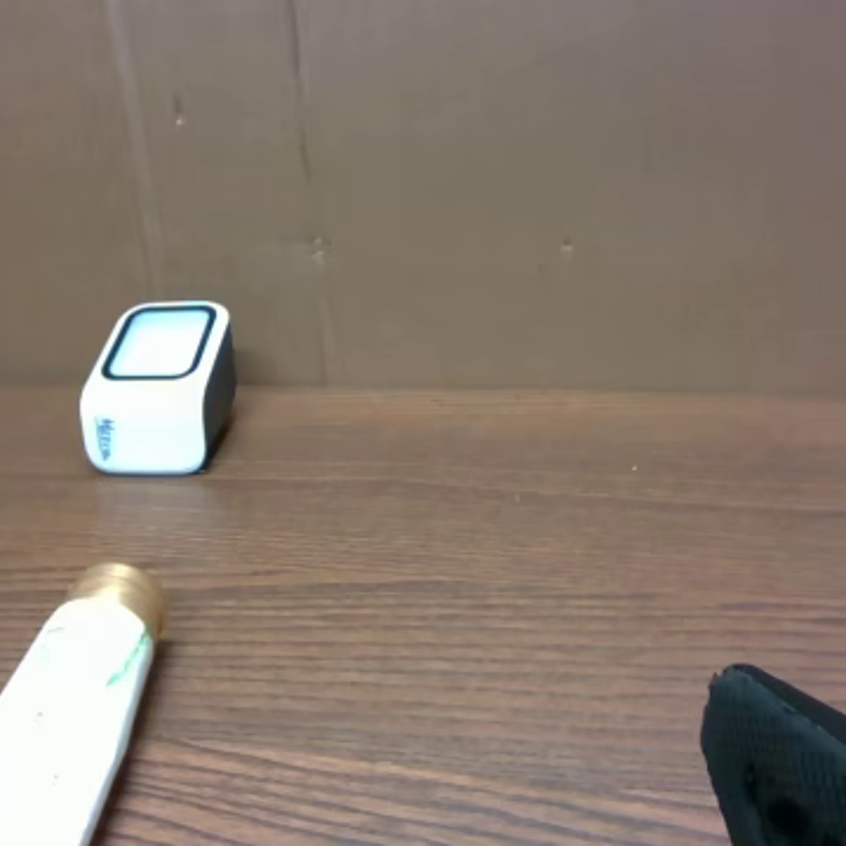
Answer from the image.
Would an on-camera flash light the white tube at pixel x=55, y=732 more strongly than the white barcode scanner at pixel x=158, y=388?
a) yes
b) no
Answer: a
A vertical line starts at the photo's centre and slides sideways. To reach a side edge without ever crossing the white tube at pixel x=55, y=732, which way should it slide, right or left?
a) left
b) right
Answer: b
Someone ordered these by distance from the lens, farthest first: the white barcode scanner at pixel x=158, y=388, then the white tube at pixel x=55, y=732. Is that correct or wrong?
a) correct
b) wrong
Answer: a
Treated as a south-up map, would the white barcode scanner at pixel x=158, y=388 lie to the north of the white tube at pixel x=55, y=732?
a) no
b) yes
Answer: a
